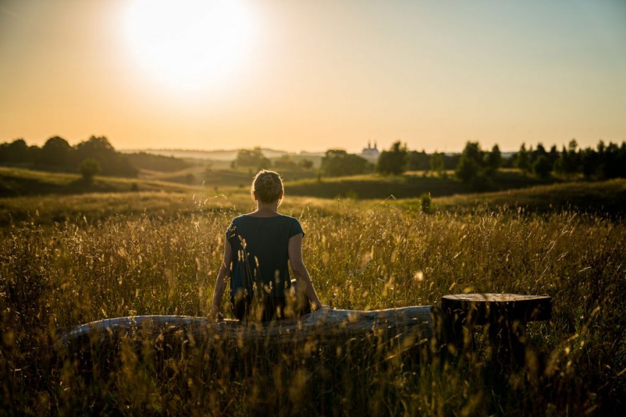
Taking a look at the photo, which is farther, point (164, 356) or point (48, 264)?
point (48, 264)

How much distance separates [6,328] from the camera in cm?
394

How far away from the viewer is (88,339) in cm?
357

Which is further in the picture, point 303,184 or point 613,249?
point 303,184

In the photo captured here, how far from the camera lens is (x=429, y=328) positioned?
3.52m

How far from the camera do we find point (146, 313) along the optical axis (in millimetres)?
4480

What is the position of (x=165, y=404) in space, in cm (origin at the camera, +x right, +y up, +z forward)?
(-102, -136, 287)

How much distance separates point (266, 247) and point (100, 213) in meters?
22.2

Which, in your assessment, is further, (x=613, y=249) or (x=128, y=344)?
(x=613, y=249)

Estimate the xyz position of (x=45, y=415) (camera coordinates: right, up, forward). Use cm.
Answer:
(-186, -144, 288)

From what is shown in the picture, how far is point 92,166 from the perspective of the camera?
169 feet

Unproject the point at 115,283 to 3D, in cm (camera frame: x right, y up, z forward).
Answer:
(-236, -89, 495)

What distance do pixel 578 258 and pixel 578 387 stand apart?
4.33 m

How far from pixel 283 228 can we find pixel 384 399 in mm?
1654

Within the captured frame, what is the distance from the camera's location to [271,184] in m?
3.83

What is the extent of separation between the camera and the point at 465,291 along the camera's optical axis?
5113 millimetres

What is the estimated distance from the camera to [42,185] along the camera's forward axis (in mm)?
44688

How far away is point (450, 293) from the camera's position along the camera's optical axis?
5250mm

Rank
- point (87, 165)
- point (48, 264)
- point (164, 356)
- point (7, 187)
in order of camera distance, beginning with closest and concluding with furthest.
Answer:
1. point (164, 356)
2. point (48, 264)
3. point (7, 187)
4. point (87, 165)

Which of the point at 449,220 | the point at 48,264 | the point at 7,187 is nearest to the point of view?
the point at 48,264

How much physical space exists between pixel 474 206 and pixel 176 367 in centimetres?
2495

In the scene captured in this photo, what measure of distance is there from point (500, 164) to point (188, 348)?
77.5 metres

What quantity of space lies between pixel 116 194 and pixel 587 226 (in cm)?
3412
